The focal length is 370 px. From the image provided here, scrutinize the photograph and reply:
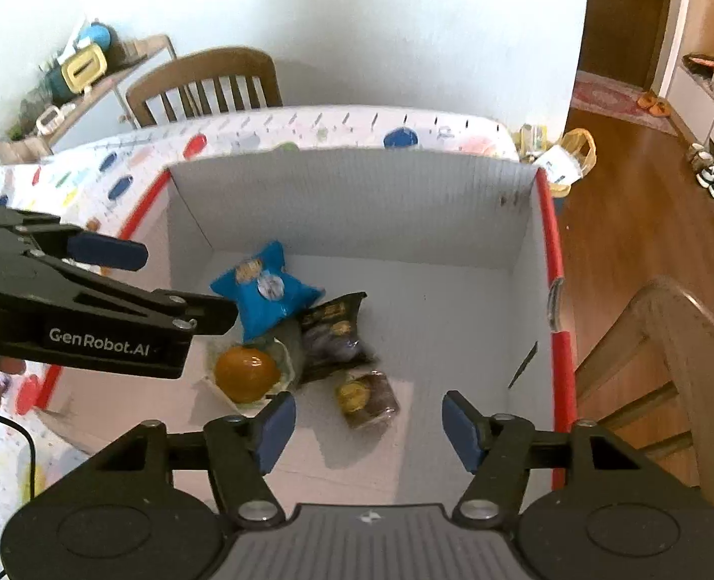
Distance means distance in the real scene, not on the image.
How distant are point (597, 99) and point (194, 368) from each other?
97.42 inches

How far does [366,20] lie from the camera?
33.32 inches

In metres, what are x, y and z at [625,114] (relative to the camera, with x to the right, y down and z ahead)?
(1.579, -1.077, 1.641)

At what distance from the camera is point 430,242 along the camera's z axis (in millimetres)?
274

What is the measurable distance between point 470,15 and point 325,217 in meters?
0.889

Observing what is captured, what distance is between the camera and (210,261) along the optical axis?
0.330 metres

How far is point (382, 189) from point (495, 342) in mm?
130

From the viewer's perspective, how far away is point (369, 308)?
0.278 meters

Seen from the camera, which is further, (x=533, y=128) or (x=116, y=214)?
(x=533, y=128)

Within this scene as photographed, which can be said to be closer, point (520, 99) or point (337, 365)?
point (337, 365)

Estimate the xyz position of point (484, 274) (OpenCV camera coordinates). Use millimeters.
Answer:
(98, -12, 278)

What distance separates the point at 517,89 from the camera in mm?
913

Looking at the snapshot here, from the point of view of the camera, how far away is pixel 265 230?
0.987 feet

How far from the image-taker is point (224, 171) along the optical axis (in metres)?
0.256

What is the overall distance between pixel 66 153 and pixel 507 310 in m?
0.863

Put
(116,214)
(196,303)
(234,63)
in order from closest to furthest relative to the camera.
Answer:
1. (196,303)
2. (116,214)
3. (234,63)

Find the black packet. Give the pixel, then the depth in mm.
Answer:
[332, 335], 235 mm

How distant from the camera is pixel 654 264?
1093mm
